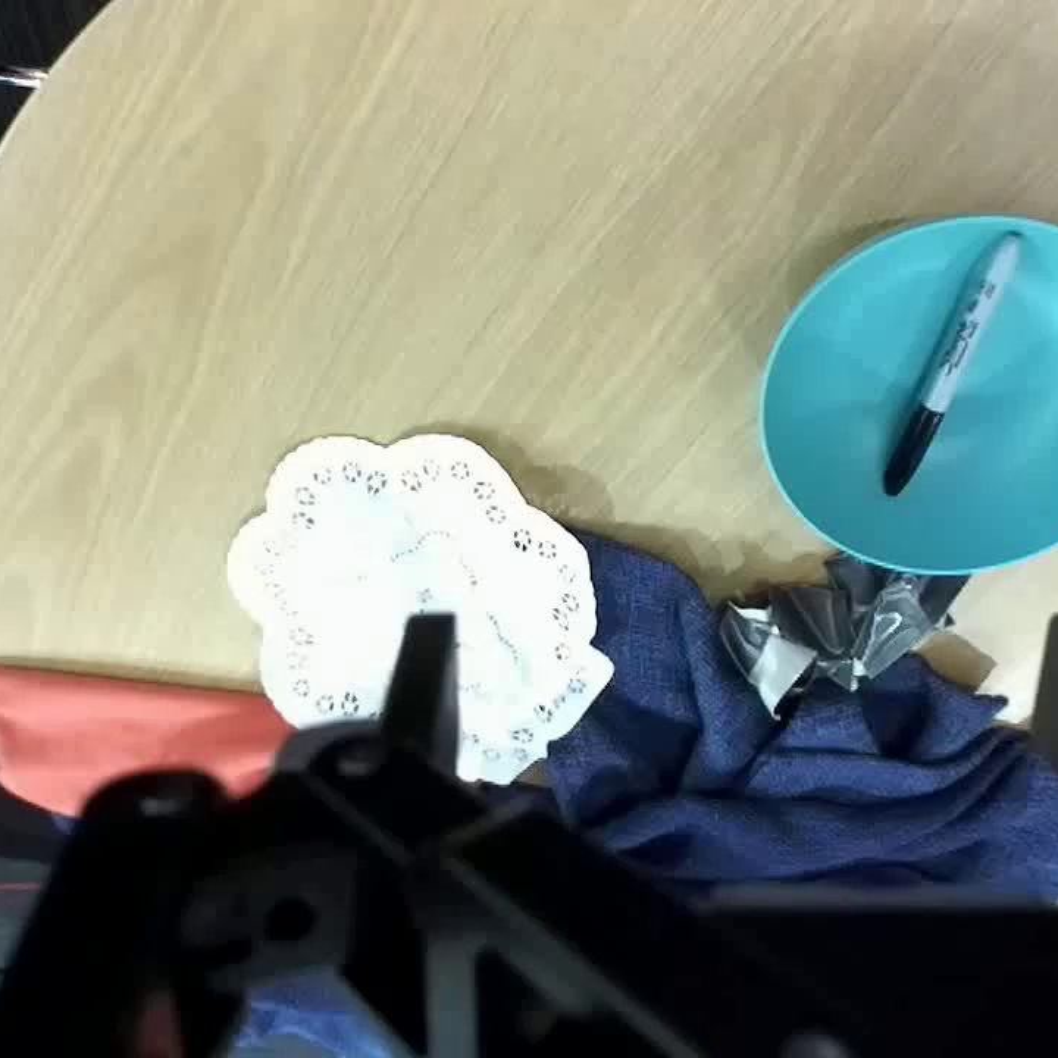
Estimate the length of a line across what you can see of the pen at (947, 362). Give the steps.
True size ≈ 13.1 cm
Endpoints: (884, 491), (1012, 232)
Size in the image = √((1012 − 884)² + (491 − 232)²) = 289 px
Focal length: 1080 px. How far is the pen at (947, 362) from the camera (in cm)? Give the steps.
Depth = focal length × true size / size in the image = 1080 × 13.1 / 289 = 49.0 cm
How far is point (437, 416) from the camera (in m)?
0.58
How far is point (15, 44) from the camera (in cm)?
123.6
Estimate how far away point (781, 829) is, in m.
0.61
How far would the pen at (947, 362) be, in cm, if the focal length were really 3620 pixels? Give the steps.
Depth = focal length × true size / size in the image = 3620 × 13.1 / 289 = 164.1 cm
